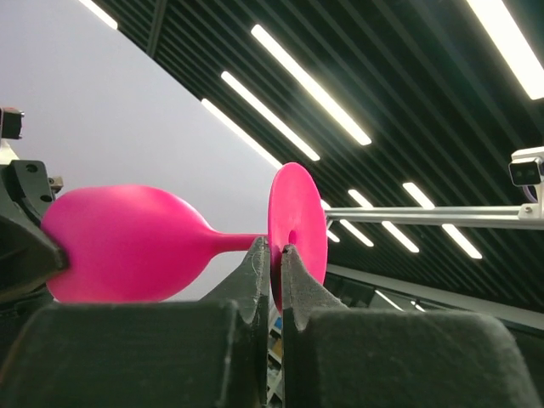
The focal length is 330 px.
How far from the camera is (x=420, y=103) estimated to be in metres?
2.015

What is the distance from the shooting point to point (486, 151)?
6.839 ft

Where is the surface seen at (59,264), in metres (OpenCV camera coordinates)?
(-0.124, 0.033, 0.187)

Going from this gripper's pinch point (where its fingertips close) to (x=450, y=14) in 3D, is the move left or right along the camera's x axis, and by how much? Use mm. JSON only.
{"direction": "right", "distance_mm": 792}

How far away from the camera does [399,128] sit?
7.513ft

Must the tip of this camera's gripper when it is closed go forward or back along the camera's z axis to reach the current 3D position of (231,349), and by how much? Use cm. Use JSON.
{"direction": "back", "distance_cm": 11.4}

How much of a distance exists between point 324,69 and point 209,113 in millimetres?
1552

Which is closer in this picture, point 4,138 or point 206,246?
point 206,246

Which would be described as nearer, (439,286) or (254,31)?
(254,31)

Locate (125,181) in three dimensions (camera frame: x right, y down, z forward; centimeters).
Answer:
(-37.5, -6.3, 81.5)

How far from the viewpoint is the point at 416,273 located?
14.335 feet

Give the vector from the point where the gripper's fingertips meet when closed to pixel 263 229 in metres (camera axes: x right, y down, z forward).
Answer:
(-0.038, 0.046, 0.827)

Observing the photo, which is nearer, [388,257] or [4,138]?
[4,138]

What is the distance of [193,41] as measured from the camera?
2735 millimetres

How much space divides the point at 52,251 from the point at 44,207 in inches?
2.36

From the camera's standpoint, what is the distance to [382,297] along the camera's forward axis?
4682mm

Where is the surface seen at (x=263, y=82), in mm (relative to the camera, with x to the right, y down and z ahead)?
(-115, -1019, 2699)

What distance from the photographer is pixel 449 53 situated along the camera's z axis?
1.590 metres

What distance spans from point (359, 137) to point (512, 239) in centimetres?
154.6

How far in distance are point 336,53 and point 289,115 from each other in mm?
933

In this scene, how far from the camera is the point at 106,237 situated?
0.180 meters

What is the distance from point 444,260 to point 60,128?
150.62 inches

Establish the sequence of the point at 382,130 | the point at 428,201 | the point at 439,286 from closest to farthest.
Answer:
the point at 382,130 < the point at 428,201 < the point at 439,286

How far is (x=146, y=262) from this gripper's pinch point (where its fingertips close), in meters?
0.074

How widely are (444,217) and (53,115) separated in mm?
898

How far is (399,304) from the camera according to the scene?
14.695 ft

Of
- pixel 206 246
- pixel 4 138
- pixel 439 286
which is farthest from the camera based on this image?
pixel 439 286
